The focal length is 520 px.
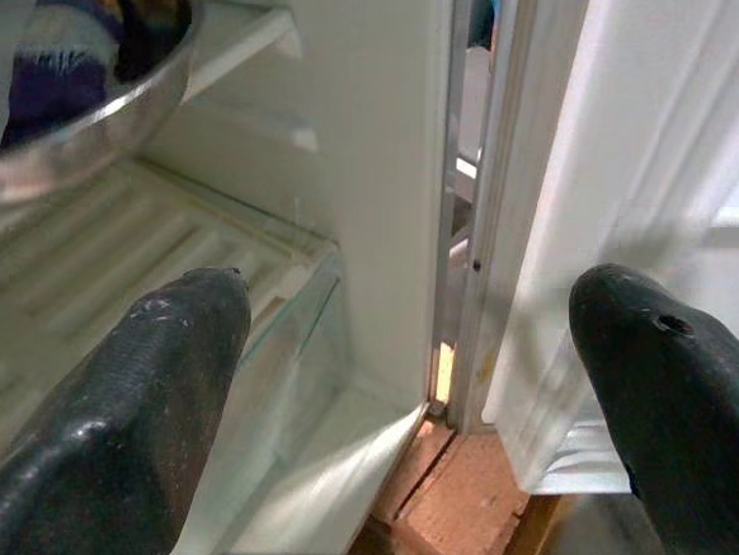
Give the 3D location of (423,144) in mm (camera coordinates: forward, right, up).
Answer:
(288, 30, 75)

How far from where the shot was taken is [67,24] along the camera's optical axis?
18.7 centimetres

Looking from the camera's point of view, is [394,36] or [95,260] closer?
[394,36]

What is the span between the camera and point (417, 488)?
56.8 cm

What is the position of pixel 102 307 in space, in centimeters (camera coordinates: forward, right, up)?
(34.7, -18.0, -2.0)

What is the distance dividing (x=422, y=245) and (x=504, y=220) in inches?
2.87

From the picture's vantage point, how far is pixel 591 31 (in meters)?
0.196

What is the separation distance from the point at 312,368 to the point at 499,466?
24.3cm

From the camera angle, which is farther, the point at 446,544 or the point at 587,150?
the point at 446,544

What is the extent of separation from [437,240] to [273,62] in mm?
151

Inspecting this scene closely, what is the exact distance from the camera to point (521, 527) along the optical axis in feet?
2.078

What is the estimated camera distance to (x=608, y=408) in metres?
0.088

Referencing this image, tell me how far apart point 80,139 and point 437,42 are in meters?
0.159

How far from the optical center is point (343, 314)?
47.9 centimetres

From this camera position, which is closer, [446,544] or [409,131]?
[409,131]

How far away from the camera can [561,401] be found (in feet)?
1.084

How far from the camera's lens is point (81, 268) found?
369 millimetres

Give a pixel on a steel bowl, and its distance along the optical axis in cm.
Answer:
(85,151), 17.4 cm

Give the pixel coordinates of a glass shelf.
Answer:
(160, 269)
